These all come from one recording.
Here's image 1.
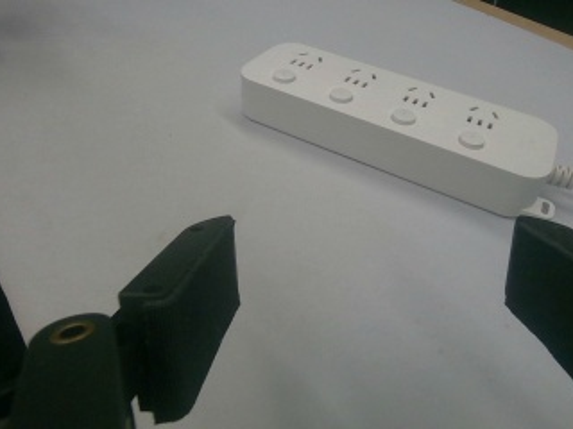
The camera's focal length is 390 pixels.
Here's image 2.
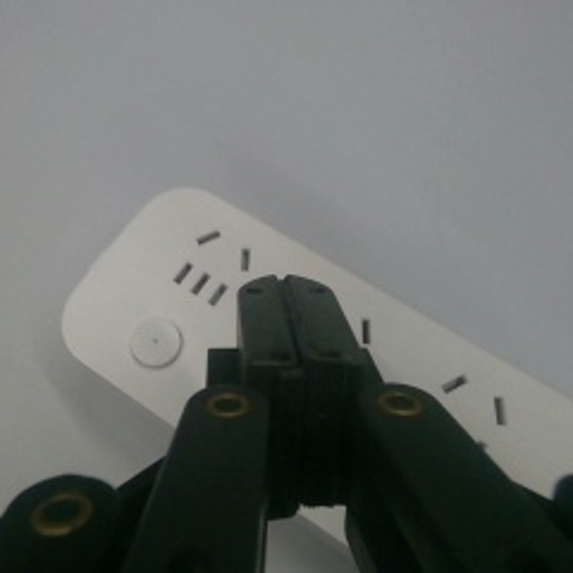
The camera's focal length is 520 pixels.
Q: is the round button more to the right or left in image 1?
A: Right.
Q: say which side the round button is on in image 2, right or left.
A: Left.
